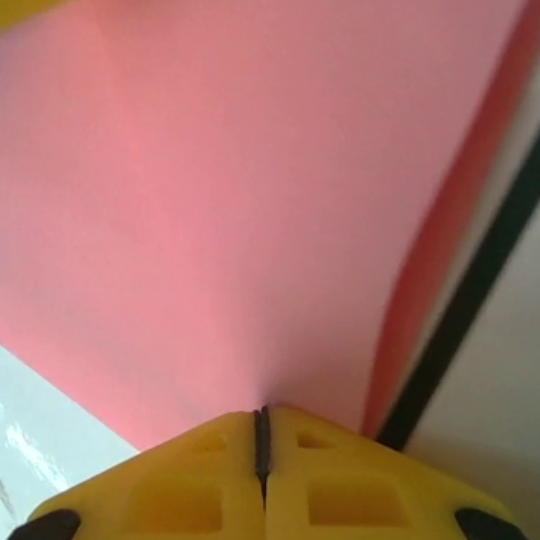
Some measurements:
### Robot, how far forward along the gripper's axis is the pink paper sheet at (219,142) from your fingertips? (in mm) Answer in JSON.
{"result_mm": 19}

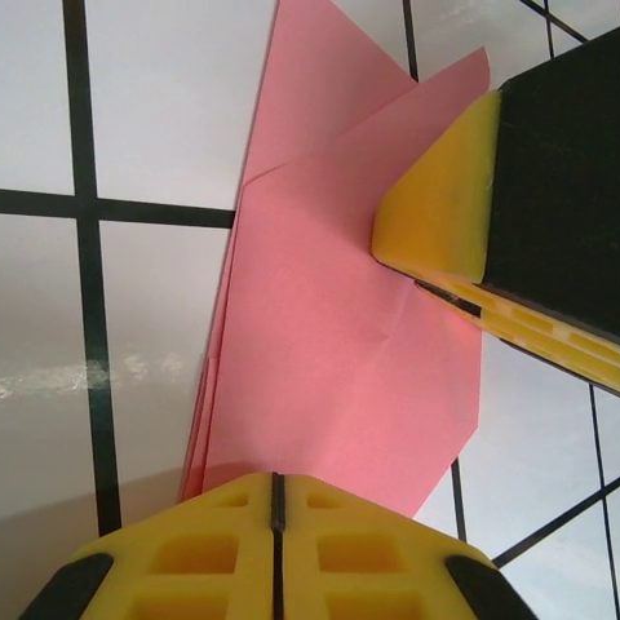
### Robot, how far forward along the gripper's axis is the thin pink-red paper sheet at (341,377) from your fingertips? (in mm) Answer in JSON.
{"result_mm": 33}

